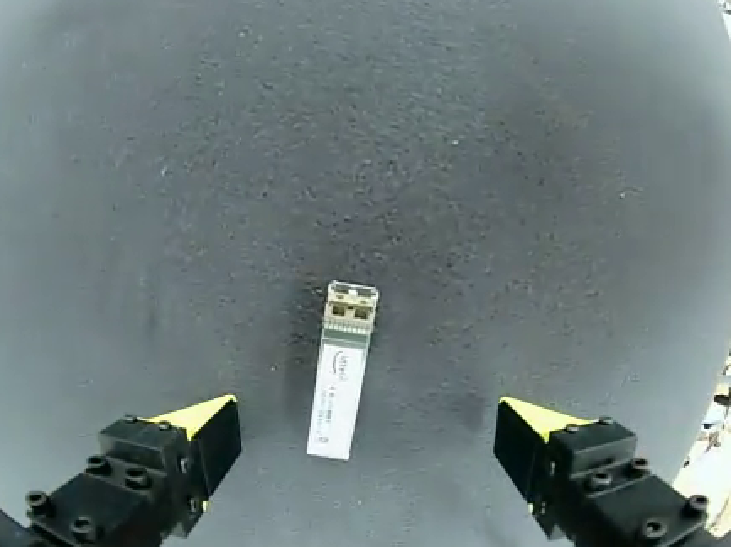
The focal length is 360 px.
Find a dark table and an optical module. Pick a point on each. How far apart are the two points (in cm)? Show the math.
Dark table: pixel (318, 63), depth: about 10.0 cm
Optical module: pixel (345, 372), depth: about 9.9 cm
Gap in the image plane: about 9.6 cm
Depth gap = 10.0 - 9.9 = 0.1 cm
Total distance = sqrt(gap in the image plane^2 + depth gap^2) = sqrt(9.6^2 + 0.1^2) = 9.6 cm
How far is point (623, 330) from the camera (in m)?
0.111
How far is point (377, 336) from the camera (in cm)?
10.7
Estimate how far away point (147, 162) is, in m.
0.100
